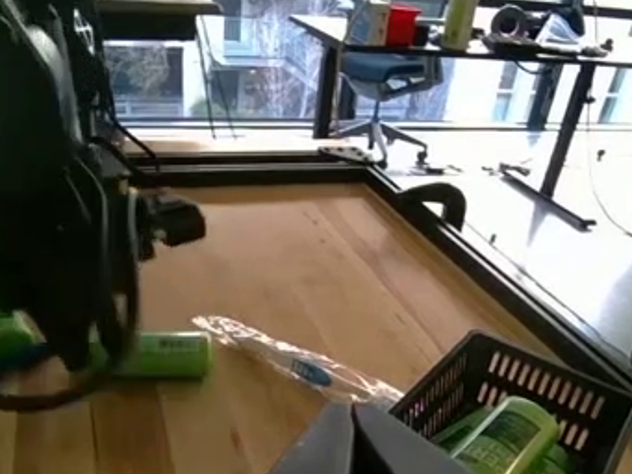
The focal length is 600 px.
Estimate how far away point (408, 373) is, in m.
0.450
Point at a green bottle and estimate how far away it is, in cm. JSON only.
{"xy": [514, 439], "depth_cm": 32.8}
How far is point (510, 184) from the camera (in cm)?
351.6
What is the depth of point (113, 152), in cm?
70.8
